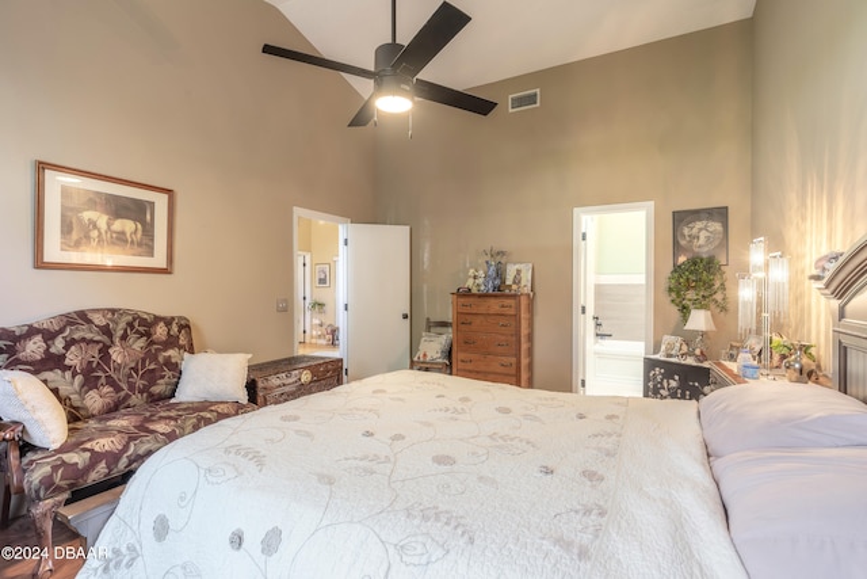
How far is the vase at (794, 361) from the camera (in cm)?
217.6
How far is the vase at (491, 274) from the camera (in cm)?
453.1
